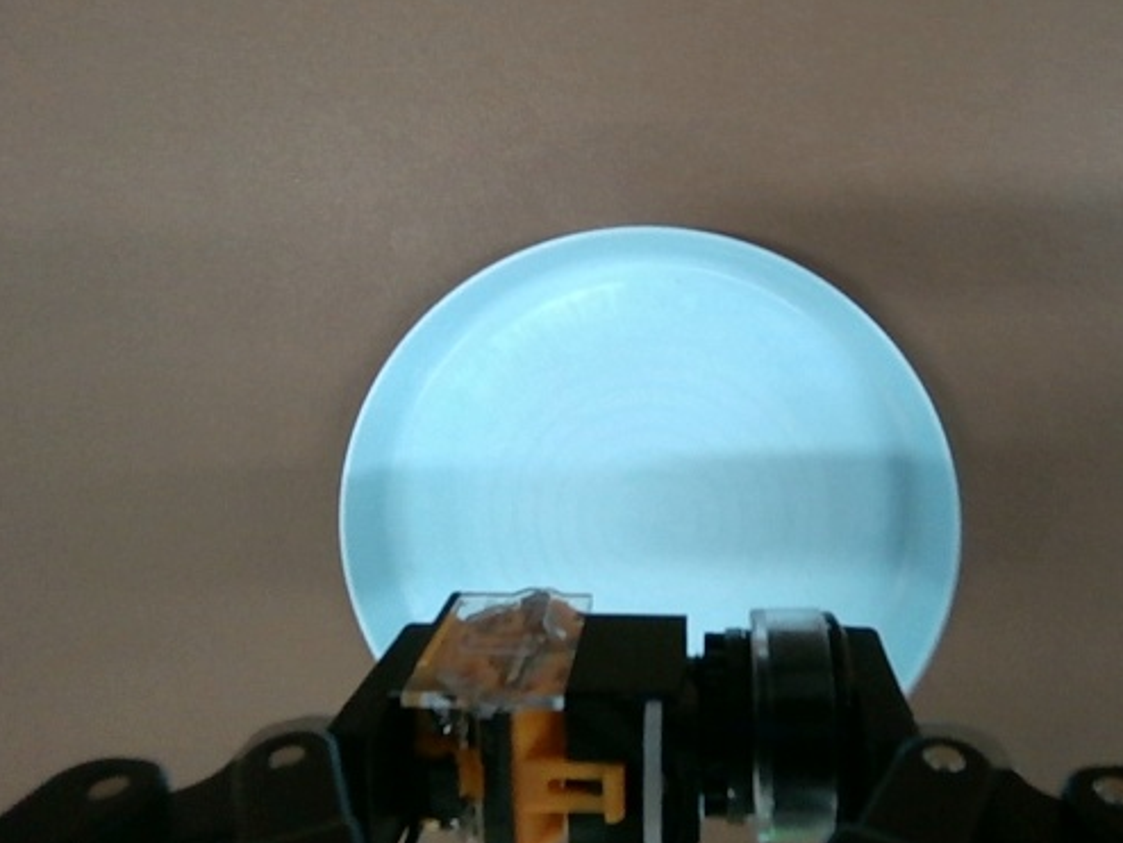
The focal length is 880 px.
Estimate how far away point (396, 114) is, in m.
0.260
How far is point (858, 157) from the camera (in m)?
0.261
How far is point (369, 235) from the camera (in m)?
0.266
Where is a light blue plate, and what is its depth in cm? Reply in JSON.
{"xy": [653, 419], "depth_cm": 26.8}
